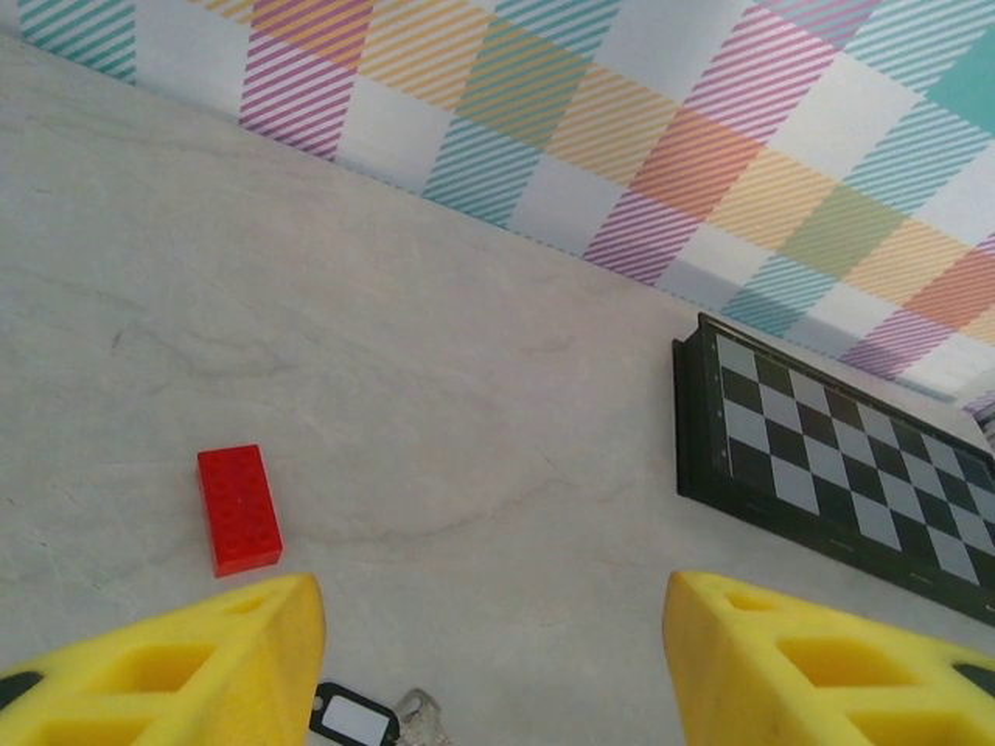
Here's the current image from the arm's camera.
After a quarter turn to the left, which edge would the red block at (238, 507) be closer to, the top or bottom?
bottom
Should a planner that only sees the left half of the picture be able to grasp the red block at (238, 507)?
yes
